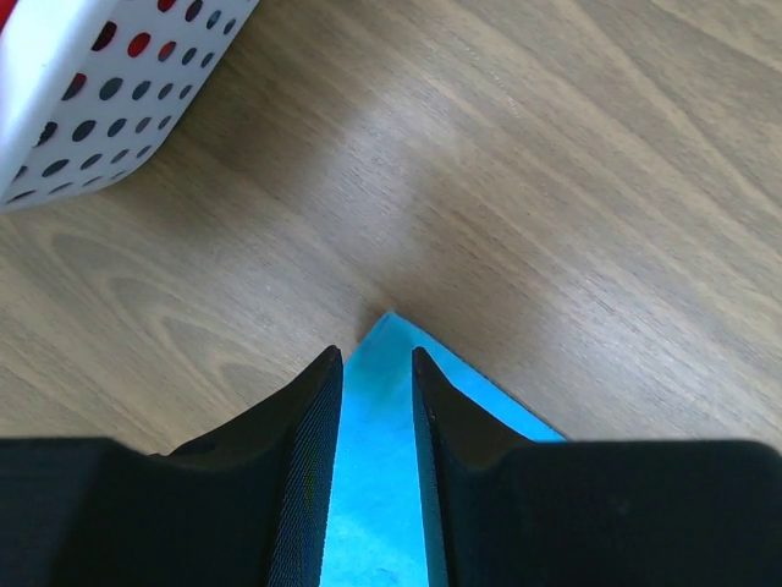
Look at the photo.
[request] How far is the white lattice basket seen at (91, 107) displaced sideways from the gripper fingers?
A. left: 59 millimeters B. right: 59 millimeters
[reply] A.
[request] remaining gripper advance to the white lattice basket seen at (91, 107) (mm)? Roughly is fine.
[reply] 16 millimeters
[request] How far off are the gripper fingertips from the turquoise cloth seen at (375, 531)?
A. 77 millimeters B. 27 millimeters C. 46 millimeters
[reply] A.
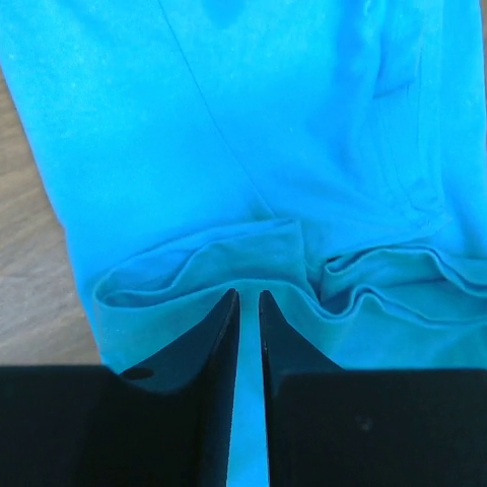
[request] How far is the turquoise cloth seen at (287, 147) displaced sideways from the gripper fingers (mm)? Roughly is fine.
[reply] right: 17 millimeters
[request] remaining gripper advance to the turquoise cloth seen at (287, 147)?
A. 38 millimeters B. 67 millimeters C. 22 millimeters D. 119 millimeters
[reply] B.
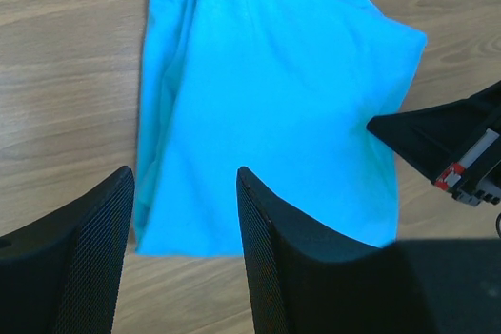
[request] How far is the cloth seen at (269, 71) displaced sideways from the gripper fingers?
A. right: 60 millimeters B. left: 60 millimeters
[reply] A.
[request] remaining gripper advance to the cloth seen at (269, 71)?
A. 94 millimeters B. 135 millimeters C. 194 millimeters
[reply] B.
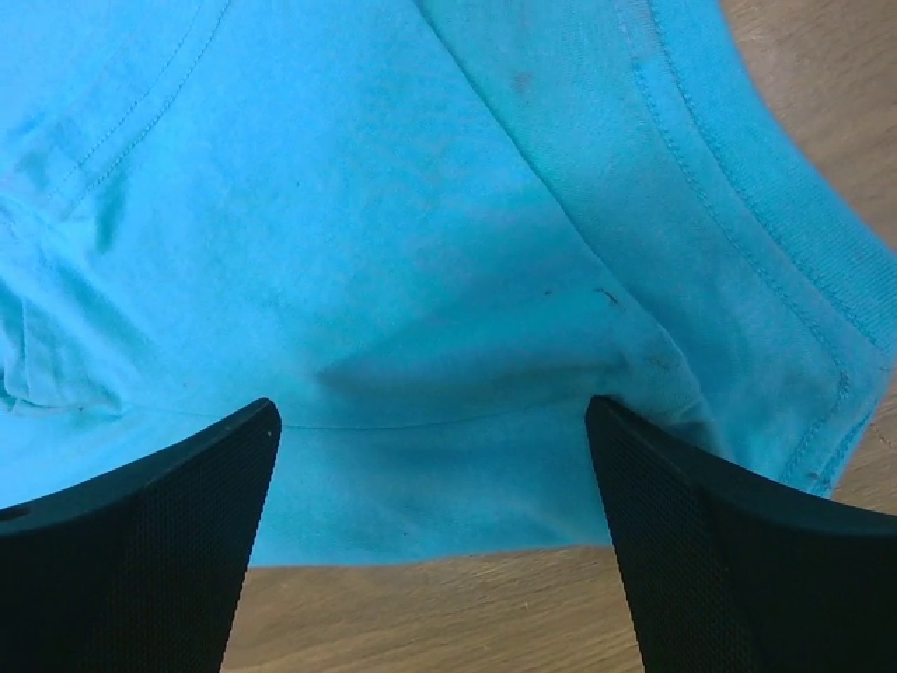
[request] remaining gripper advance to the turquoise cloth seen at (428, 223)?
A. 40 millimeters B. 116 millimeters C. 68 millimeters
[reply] A.
